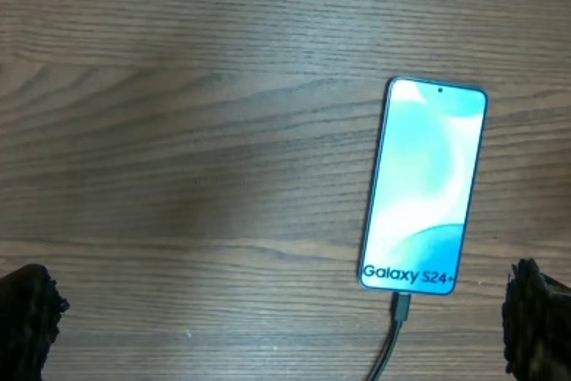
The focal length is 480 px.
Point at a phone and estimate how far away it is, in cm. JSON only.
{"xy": [425, 186], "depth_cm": 34.9}
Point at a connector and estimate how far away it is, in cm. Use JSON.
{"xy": [399, 308], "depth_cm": 35.8}
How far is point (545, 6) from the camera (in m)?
0.354
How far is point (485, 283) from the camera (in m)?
0.370
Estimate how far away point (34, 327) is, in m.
0.088
